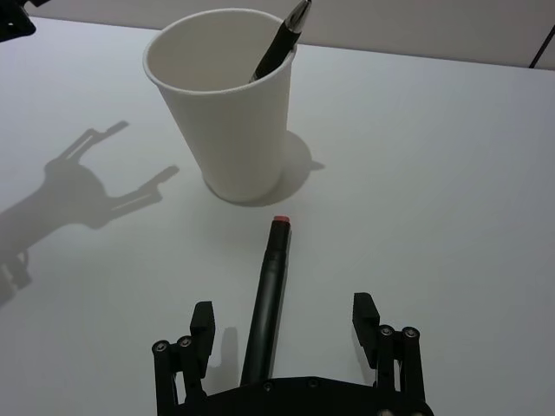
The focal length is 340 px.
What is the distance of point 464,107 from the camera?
0.324 meters

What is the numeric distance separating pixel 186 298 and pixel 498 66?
0.378 meters

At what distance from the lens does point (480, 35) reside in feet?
1.107

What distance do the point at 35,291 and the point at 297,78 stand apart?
0.302 metres

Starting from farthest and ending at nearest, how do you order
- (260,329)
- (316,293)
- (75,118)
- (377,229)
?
(75,118) > (377,229) > (316,293) > (260,329)

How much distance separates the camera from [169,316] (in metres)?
0.224

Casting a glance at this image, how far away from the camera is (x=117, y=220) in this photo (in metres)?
0.270

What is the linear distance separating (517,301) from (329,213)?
0.137 metres

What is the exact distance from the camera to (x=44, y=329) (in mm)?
224

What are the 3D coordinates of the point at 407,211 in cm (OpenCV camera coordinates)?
(10.2, 0.2, 26.4)

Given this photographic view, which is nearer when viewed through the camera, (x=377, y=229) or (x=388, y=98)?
(x=377, y=229)

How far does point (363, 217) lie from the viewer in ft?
0.860

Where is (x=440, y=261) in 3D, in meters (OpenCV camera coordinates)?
(0.115, 0.037, 0.239)

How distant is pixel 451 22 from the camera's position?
334 mm

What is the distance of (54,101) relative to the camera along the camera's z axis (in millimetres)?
362

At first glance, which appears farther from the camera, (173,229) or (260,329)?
(173,229)

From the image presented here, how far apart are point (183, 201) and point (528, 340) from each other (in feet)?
0.839

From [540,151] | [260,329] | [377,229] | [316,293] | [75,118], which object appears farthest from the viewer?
[75,118]

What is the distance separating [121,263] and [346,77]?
0.280 meters

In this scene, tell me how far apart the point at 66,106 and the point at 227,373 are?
321mm

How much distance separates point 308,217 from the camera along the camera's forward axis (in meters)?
0.264

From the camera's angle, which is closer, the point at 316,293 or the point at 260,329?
the point at 260,329

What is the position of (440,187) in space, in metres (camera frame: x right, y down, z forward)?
(0.134, -0.017, 0.275)
